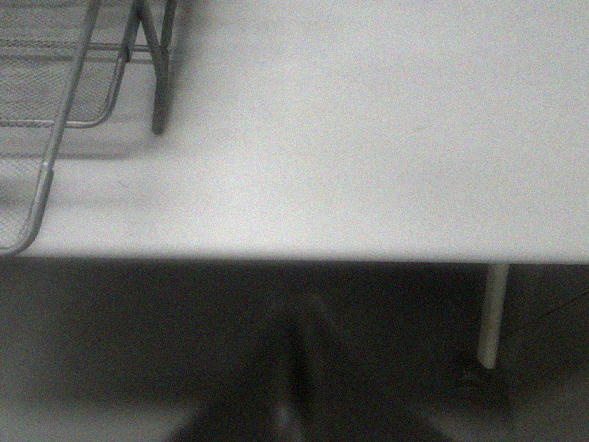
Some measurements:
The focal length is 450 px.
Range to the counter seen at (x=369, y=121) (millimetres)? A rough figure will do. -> 432
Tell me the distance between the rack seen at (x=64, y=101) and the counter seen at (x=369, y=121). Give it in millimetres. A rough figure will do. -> 261
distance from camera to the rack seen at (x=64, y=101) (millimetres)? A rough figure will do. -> 291
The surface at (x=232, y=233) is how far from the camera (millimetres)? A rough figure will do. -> 379
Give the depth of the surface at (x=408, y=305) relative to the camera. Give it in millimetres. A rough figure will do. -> 1112
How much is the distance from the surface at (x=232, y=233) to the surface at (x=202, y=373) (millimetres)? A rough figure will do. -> 781
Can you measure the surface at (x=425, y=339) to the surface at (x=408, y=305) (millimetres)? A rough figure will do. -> 87
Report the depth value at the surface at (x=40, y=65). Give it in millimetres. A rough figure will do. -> 452
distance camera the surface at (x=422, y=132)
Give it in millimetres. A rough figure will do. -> 427
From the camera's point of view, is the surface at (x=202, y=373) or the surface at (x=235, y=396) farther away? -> surface at (x=202, y=373)
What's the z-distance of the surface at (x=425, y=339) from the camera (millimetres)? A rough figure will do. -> 1082
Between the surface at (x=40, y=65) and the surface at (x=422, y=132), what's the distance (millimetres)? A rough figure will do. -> 379
